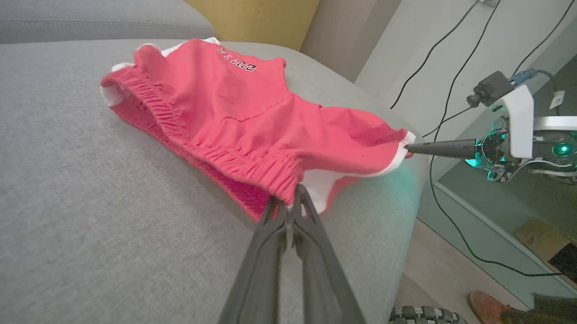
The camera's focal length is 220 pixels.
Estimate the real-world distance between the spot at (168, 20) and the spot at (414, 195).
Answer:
64.9 cm
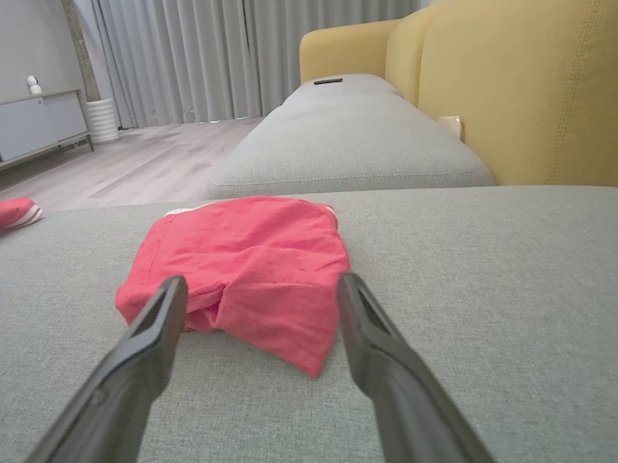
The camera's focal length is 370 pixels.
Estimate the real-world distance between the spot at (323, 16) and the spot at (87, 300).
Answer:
387.0 cm
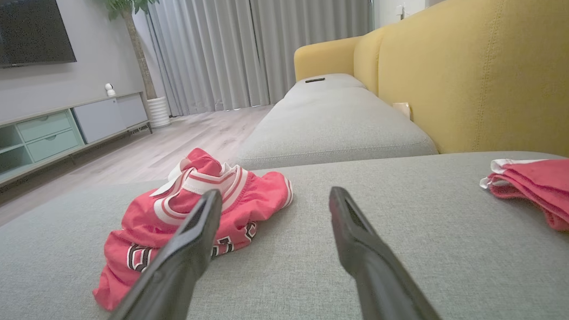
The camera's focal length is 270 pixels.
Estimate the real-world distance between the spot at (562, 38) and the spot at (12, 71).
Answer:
319.0 cm
